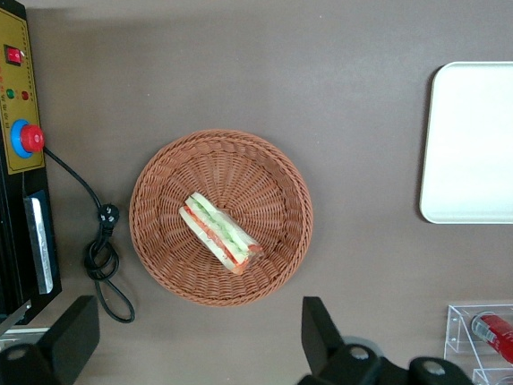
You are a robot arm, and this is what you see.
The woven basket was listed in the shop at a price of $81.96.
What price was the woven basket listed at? The woven basket was listed at $81.96.
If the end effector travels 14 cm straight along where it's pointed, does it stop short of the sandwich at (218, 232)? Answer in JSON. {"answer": true}
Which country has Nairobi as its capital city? Kenya
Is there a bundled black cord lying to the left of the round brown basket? Yes, there is.
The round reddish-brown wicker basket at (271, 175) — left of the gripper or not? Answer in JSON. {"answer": false}
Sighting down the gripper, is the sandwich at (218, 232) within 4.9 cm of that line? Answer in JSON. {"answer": false}
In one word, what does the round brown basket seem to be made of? Wicker
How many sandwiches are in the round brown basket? One sandwich
